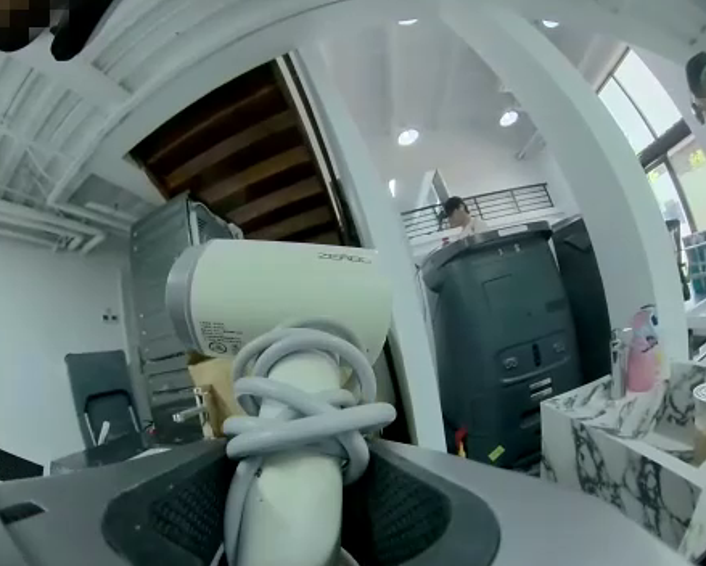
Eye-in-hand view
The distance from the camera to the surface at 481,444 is 79.2cm.
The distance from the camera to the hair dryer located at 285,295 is 10.6cm.
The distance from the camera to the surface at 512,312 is 86.3cm.
